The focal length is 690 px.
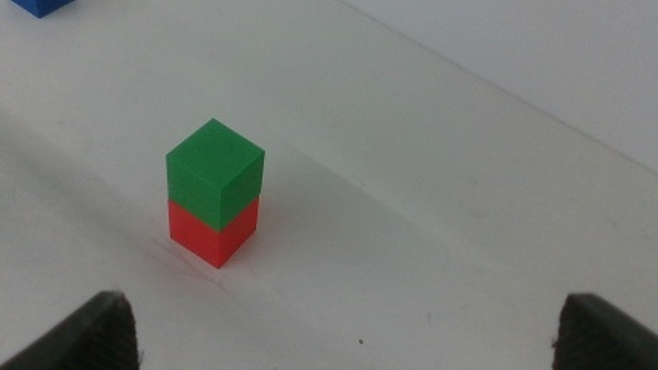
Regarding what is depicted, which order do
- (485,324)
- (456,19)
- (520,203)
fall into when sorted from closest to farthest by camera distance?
(485,324)
(520,203)
(456,19)

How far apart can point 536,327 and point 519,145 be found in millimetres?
196

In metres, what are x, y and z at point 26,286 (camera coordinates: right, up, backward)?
(-0.222, -0.074, -0.512)

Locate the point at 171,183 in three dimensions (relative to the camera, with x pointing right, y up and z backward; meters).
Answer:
(-0.113, 0.001, -0.492)

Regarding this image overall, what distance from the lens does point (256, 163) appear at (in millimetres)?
495

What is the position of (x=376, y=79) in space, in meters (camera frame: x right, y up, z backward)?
(0.049, 0.108, -0.705)

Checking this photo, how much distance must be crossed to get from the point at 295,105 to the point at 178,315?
0.791ft

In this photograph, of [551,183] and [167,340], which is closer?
[167,340]

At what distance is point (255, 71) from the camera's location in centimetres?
68.3

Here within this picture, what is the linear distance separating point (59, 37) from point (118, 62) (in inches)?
2.66

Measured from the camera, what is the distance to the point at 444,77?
72.3 centimetres

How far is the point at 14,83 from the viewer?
624 mm

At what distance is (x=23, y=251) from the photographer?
0.53m

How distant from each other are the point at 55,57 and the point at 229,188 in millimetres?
286

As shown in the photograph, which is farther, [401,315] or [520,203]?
[520,203]

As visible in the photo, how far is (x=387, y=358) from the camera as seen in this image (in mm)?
521

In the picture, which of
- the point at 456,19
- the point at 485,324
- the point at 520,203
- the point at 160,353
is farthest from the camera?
the point at 456,19

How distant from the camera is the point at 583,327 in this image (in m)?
0.11

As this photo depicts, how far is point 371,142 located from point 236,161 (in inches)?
7.89

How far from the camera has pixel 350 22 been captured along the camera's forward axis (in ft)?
2.48

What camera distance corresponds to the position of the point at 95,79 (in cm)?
64.2

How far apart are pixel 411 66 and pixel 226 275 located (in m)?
0.32
